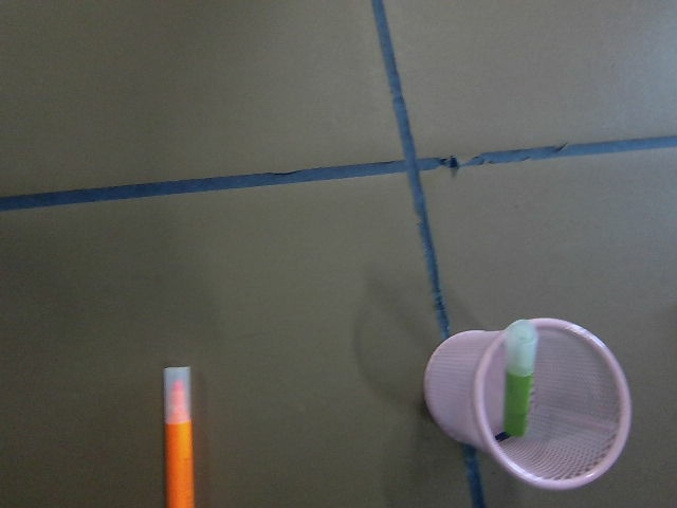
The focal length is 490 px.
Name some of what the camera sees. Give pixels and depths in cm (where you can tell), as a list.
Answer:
- pink mesh pen holder (447, 387)
- orange pen (180, 458): 31.9 cm
- green pen (516, 381): 28.5 cm

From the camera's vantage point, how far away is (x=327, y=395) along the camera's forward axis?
34.5 centimetres

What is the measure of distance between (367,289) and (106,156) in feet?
0.70

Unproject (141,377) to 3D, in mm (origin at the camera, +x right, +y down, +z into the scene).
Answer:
(-133, 81, 332)

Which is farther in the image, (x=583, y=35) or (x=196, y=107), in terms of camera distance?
(x=583, y=35)

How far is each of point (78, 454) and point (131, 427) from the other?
0.118 ft

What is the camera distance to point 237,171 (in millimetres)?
368

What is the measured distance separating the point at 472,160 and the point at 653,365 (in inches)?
8.41

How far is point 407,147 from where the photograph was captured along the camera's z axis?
39.0 cm

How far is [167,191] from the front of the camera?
358 mm

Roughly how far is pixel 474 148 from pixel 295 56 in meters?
0.16

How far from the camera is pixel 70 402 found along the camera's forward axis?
323 mm

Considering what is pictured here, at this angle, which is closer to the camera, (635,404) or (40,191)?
(40,191)

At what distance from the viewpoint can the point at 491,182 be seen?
394 millimetres

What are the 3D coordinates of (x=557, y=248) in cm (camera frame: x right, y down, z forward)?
(17.4, -0.7, 39.1)

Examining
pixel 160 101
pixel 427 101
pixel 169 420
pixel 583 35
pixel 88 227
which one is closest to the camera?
pixel 169 420

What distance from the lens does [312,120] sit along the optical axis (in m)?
0.38

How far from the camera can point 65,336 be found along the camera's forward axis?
1.083 ft
